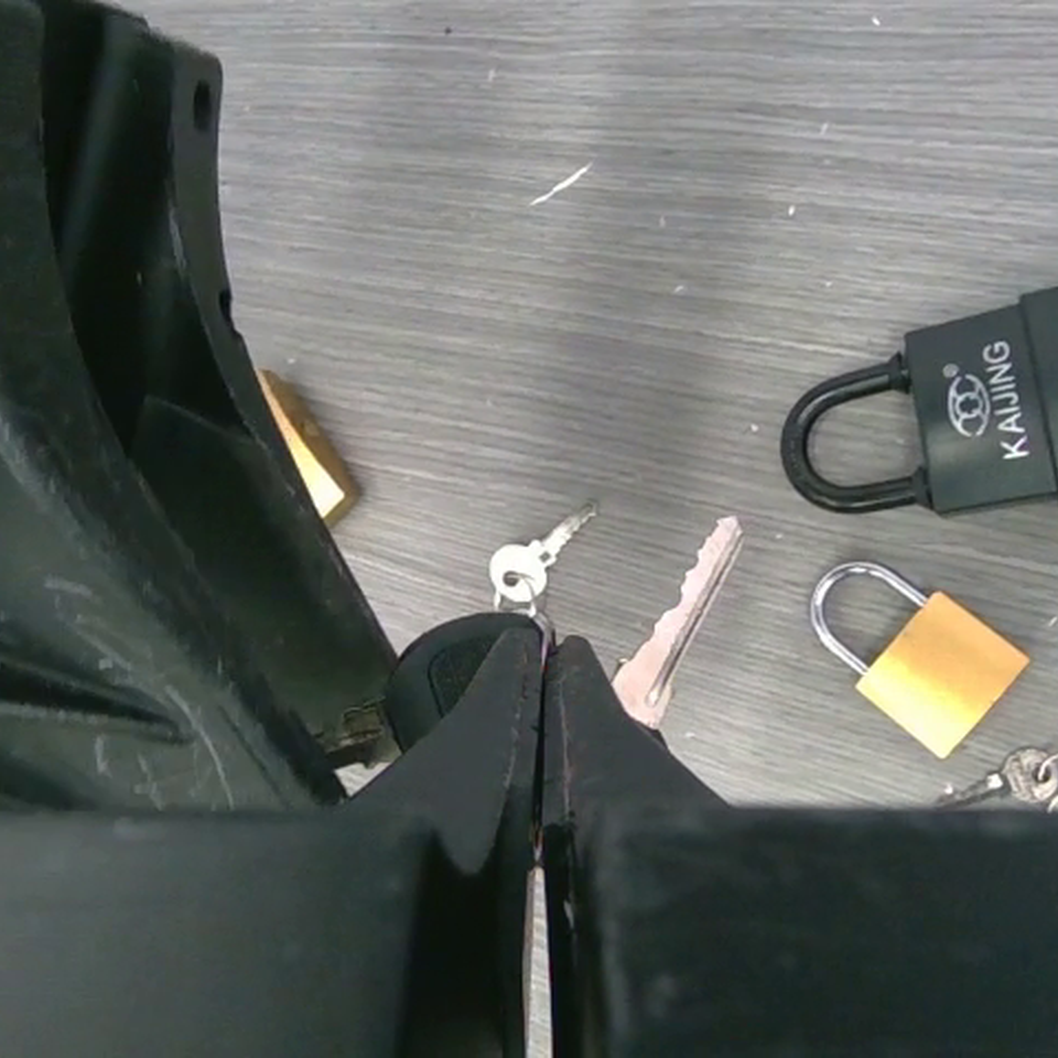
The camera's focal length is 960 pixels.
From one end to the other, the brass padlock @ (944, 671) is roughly 2in.
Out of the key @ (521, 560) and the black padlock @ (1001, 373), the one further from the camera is the key.
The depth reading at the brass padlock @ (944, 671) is 10in.
